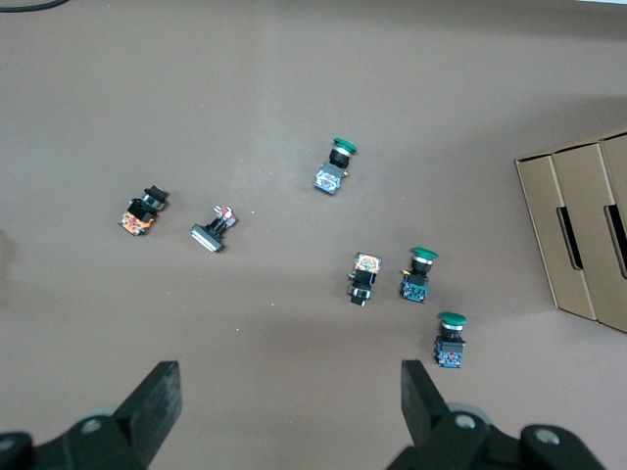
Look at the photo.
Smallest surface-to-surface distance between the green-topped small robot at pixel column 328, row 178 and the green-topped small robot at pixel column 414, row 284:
0.143 m
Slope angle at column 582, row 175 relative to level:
89 degrees
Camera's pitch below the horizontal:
87 degrees
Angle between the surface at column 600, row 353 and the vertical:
90 degrees
